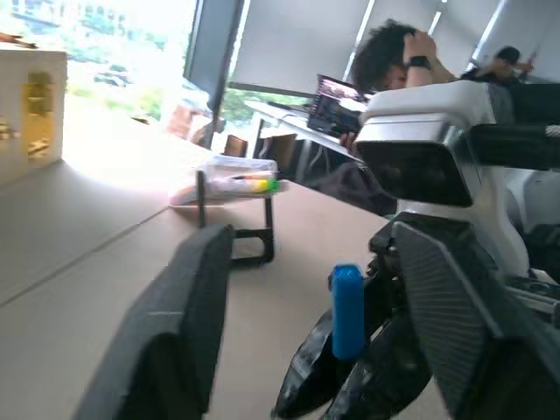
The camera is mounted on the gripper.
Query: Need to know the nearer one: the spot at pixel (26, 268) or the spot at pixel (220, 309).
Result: The spot at pixel (220, 309).
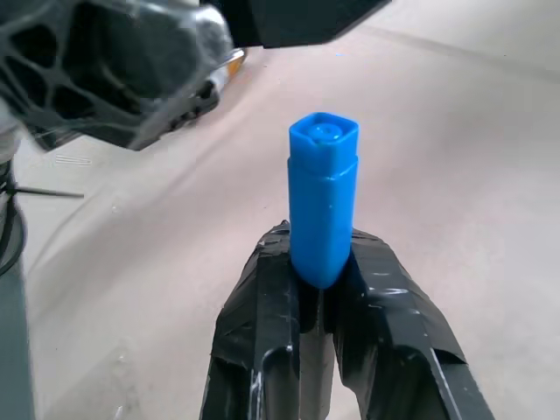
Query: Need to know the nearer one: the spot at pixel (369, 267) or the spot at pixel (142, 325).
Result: The spot at pixel (369, 267).
